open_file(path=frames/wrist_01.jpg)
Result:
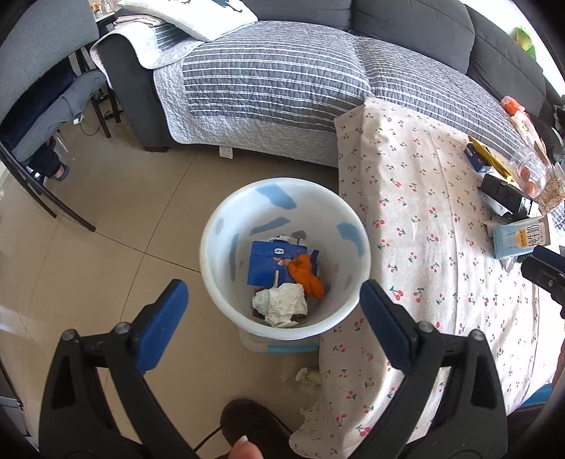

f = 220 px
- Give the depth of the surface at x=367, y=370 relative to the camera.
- about 166mm
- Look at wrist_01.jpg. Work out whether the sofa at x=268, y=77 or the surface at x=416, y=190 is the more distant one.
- the sofa at x=268, y=77
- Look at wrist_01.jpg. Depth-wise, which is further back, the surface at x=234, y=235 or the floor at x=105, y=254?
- the floor at x=105, y=254
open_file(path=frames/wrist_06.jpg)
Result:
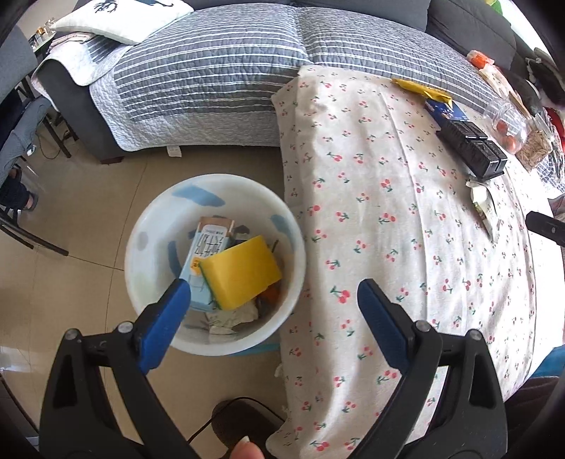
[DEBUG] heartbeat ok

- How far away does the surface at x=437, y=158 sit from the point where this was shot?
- about 231mm
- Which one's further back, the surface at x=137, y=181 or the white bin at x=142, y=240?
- the surface at x=137, y=181
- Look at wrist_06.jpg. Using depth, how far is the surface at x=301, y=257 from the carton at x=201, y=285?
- about 112mm
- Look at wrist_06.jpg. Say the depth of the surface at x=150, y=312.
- about 74mm
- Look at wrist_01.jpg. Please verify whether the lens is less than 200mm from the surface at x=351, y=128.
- no
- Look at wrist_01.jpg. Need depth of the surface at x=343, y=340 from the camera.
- about 242mm
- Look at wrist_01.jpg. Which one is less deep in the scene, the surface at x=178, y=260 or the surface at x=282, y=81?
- the surface at x=282, y=81
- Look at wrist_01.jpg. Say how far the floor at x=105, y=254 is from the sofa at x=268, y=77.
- about 691mm
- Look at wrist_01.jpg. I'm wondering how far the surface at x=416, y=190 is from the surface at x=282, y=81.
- about 348mm
